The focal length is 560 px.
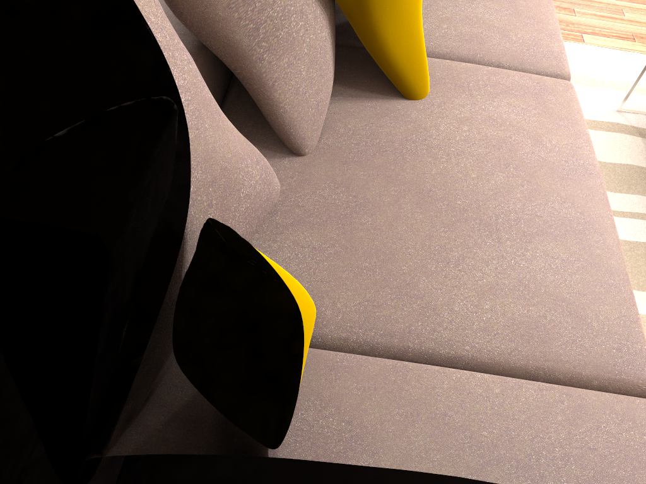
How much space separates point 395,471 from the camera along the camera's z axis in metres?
1.14

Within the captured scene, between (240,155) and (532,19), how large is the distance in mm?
1282

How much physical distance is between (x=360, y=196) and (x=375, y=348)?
357 mm

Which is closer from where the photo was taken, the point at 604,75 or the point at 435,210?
the point at 435,210

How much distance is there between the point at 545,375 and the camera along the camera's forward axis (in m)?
1.04

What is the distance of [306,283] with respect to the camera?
1096 millimetres

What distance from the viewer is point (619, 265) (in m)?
1.21

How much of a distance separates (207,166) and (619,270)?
0.89 m

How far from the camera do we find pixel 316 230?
46.2 inches

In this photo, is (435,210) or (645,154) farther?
(645,154)

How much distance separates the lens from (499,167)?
1.32 meters

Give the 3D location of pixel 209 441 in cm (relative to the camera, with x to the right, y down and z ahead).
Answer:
(-18, 31, 88)

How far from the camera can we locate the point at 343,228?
1.18 metres

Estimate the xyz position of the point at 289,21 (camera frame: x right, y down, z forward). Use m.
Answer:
(-0.07, -0.46, 1.18)

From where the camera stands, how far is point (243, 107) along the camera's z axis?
142cm

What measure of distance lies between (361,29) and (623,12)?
2478 mm

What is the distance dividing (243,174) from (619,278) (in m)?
0.82

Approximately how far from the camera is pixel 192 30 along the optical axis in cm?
109

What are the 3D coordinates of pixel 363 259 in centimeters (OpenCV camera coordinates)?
(8, 4, 113)

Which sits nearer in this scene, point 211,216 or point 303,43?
point 211,216

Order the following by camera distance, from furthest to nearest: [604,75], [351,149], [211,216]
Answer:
1. [604,75]
2. [351,149]
3. [211,216]

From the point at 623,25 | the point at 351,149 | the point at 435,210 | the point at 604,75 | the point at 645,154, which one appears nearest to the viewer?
the point at 435,210

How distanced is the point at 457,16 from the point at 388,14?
0.55 metres
